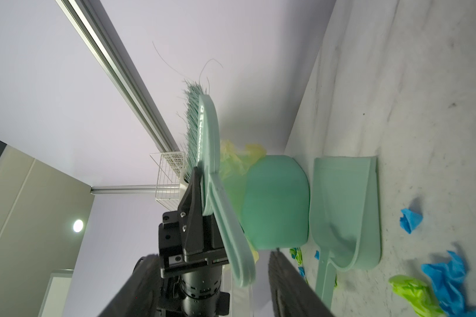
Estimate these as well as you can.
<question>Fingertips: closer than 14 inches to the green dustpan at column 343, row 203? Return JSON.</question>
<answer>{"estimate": true}</answer>
